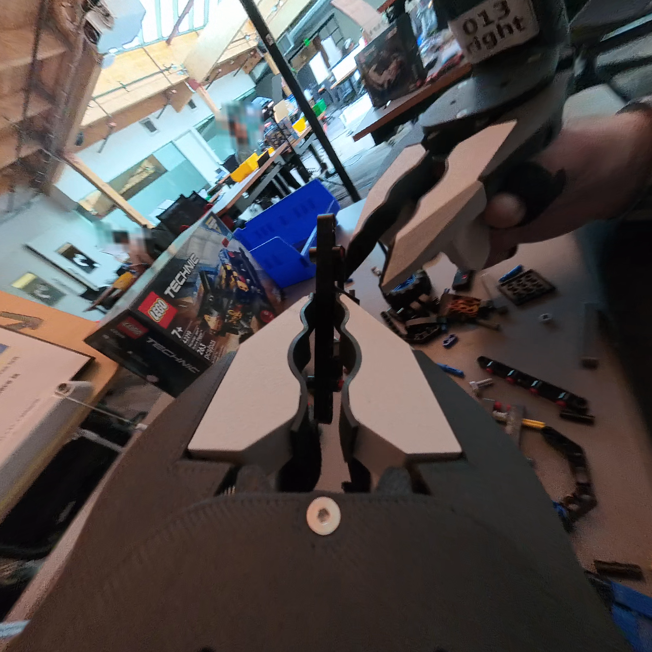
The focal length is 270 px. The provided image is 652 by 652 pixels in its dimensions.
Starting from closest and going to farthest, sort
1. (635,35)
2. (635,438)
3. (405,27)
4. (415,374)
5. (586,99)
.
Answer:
(415,374)
(635,438)
(635,35)
(586,99)
(405,27)

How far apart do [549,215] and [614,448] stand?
14.7cm

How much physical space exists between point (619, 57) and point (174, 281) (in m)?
2.643

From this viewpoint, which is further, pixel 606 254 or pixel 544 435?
pixel 606 254

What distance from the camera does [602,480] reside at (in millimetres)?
148

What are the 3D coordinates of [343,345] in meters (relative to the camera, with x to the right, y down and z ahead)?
(0.007, 0.007, 0.104)

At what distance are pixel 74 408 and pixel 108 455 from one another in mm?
1243

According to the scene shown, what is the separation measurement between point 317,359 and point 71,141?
24.382 feet

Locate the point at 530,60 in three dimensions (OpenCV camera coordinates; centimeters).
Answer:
(11.0, -14.3, 14.7)

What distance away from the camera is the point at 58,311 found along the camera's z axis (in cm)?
30.3

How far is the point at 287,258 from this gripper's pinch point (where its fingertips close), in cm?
35.4

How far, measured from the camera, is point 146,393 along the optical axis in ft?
8.963

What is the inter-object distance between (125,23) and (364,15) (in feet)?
11.147

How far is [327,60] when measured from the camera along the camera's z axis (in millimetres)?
4826

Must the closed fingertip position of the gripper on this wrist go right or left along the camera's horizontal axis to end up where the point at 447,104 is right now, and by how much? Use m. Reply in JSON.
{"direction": "right", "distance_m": 0.078}

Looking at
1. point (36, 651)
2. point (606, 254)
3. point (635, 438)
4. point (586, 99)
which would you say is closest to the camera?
point (36, 651)

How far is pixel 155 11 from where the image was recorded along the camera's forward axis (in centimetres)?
447.1

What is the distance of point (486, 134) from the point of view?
0.140 m

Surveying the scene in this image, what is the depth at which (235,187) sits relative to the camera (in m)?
2.635

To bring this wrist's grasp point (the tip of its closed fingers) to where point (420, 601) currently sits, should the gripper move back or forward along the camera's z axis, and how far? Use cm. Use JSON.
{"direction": "back", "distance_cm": 11.2}

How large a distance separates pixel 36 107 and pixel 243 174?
13.977 ft

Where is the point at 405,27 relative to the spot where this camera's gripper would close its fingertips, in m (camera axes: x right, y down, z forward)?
(0.333, -1.239, 0.999)

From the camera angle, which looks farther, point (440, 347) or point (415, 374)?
point (440, 347)

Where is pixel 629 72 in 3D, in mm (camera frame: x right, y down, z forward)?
(1664, -1387, 1499)

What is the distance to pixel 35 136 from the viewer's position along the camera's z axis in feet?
15.532

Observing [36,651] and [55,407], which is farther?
[55,407]

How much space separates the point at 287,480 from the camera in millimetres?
214
